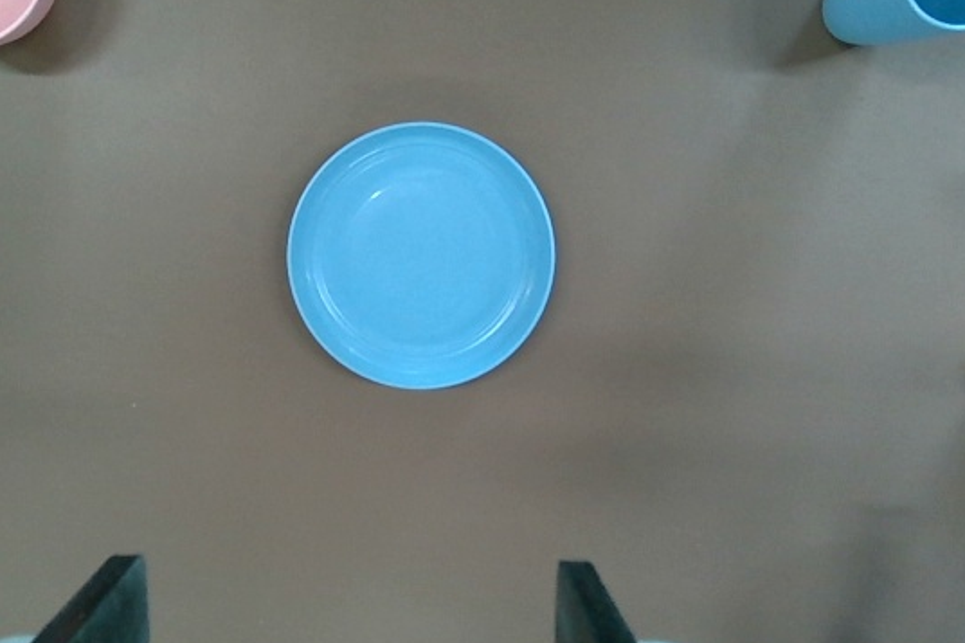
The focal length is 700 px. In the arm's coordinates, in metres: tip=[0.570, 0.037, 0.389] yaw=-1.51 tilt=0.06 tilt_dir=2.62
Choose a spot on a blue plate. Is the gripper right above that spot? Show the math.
Blue plate: pixel (420, 254)
Going straight down, the gripper lands at: (402, 318)
Gap right in the image ~ 0.014 m
Gap up in the image ~ 0.049 m
Image right, in the arm's axes = (cos(yaw), sin(yaw)) = (cos(-1.51), sin(-1.51)) = (0.061, -0.998)
Image up, in the arm's axes = (-sin(yaw), cos(yaw)) = (0.998, 0.061)
Move = gap right * image right + gap up * image up = 0.014 * (0.061, -0.998) + 0.049 * (0.998, 0.061) = (0.050, -0.011) m
Target = tip + move = (0.570, 0.037) + (0.050, -0.011) = (0.620, 0.026) m
Distance to move = sqrt(0.050**2 + (-0.011)**2) = 0.051 m
Lined up (within 0.02 m)? 0.051 >= 0.02, so no
